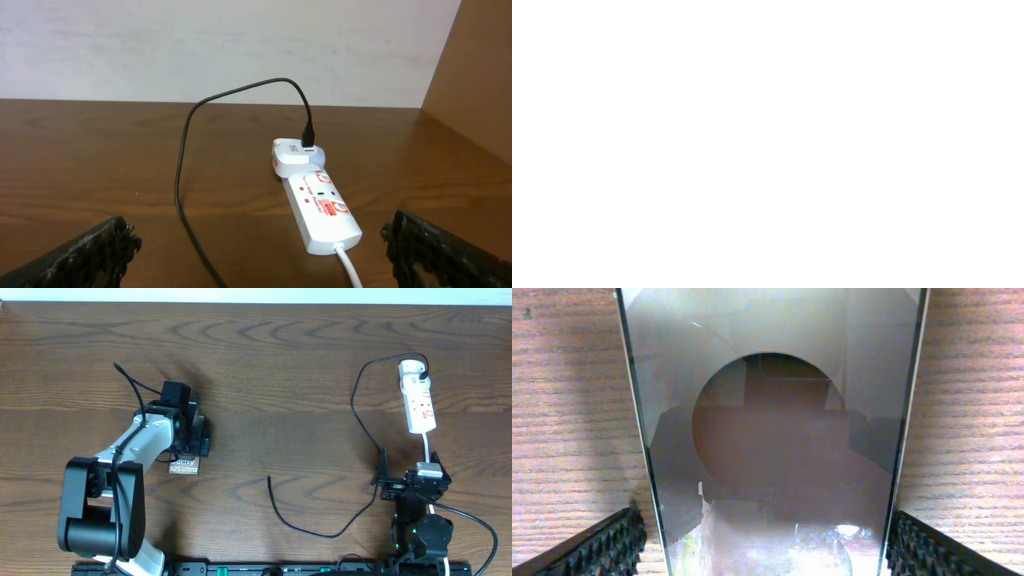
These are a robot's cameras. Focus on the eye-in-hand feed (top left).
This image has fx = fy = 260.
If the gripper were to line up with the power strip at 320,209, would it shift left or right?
right
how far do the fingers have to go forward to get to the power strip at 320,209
16.6 centimetres
